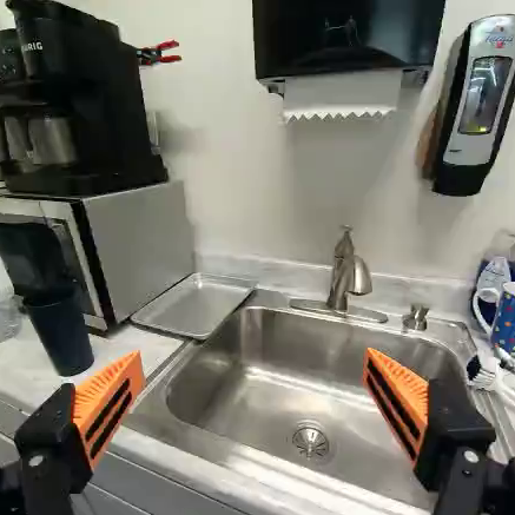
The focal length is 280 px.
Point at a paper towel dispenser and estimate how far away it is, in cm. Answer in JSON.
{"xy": [304, 37], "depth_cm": 41.7}
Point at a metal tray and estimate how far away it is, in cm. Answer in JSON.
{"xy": [191, 308], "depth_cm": 74.7}
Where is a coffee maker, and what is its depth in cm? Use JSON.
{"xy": [71, 98], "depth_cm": 52.8}
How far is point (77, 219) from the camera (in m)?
0.51
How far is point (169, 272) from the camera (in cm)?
81.8
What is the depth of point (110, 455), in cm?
45.0
